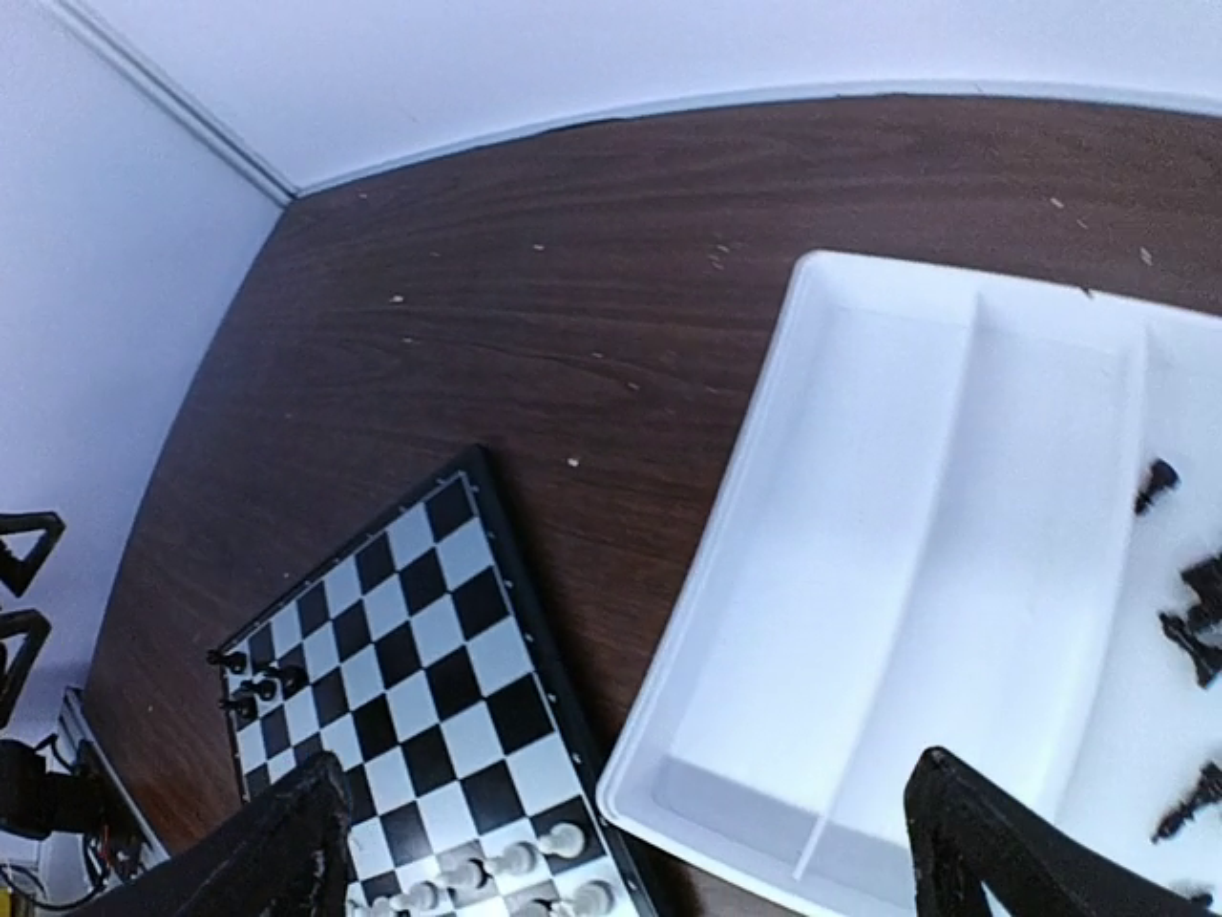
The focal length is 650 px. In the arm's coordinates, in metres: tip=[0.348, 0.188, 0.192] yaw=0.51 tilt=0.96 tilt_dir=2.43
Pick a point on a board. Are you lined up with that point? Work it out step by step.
Board: pixel (434, 688)
Spot straight below the gripper: (824, 760)
Error right in the image ≈ -0.195 m
Error up in the image ≈ 0.040 m
Image right, in the arm's axes = (cos(yaw), sin(yaw)) = (cos(0.51), sin(0.51)) = (0.873, 0.488)
Image up, in the arm's axes = (-sin(yaw), cos(yaw)) = (-0.488, 0.873)
Move = error right × image right + error up × image up = -0.195 × (0.873, 0.488) + 0.040 × (-0.488, 0.873) = (-0.190, -0.060) m
Target = tip + move = (0.348, 0.188) + (-0.190, -0.060) = (0.158, 0.128) m
Length of the move = √((-0.190)² + (-0.060)²) = 0.199 m
Lined up (within 0.02 m)? 0.199 ≥ 0.02, so no
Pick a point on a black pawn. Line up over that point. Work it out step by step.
Black pawn: pixel (1165, 478)
Spot straight below the gripper: (824, 760)
Error right in the image ≈ 0.164 m
Error up in the image ≈ 0.087 m
Image right, in the arm's axes = (cos(yaw), sin(yaw)) = (cos(0.51), sin(0.51)) = (0.873, 0.488)
Image up, in the arm's axes = (-sin(yaw), cos(yaw)) = (-0.488, 0.873)
Move = error right × image right + error up × image up = 0.164 × (0.873, 0.488) + 0.087 × (-0.488, 0.873) = (0.101, 0.156) m
Target = tip + move = (0.348, 0.188) + (0.101, 0.156) = (0.449, 0.344) m
Length of the move = √(0.101² + 0.156²) = 0.186 m
Lined up already (within 0.02 m)? 0.186 ≥ 0.02, so no
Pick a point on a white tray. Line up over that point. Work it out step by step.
White tray: pixel (927, 568)
Spot straight below the gripper: (824, 760)
Error right in the image ≈ 0.051 m
Error up in the image ≈ 0.076 m
Image right, in the arm's axes = (cos(yaw), sin(yaw)) = (cos(0.51), sin(0.51)) = (0.873, 0.488)
Image up, in the arm's axes = (-sin(yaw), cos(yaw)) = (-0.488, 0.873)
Move = error right × image right + error up × image up = 0.051 × (0.873, 0.488) + 0.076 × (-0.488, 0.873) = (0.007, 0.091) m
Target = tip + move = (0.348, 0.188) + (0.007, 0.091) = (0.355, 0.279) m
Length of the move = √(0.007² + 0.091²) = 0.091 m
Lined up already (within 0.02 m)? 0.091 ≥ 0.02, so no
